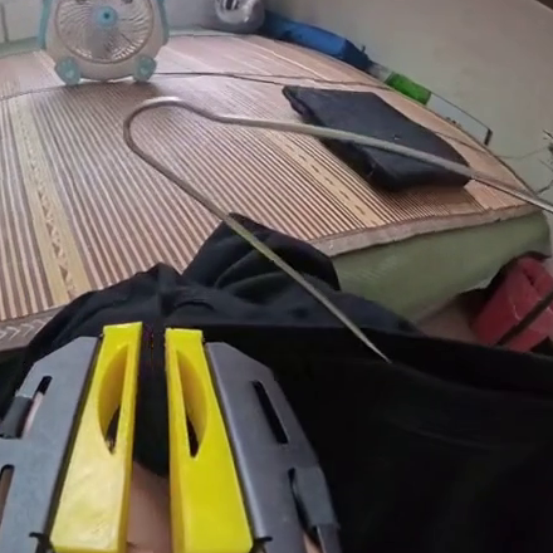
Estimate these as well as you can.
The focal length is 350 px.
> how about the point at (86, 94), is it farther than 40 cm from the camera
Yep.
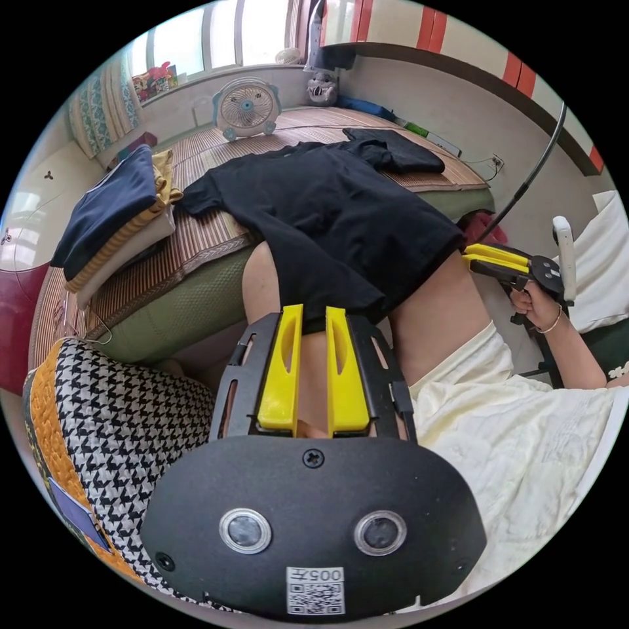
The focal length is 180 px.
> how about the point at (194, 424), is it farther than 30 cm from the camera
Yep.
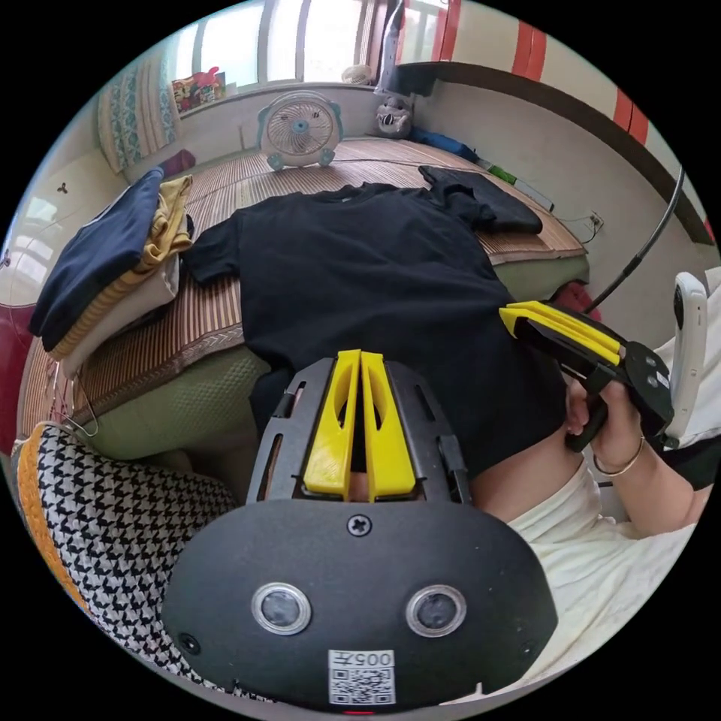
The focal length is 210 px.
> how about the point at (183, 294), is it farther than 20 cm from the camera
Yep.
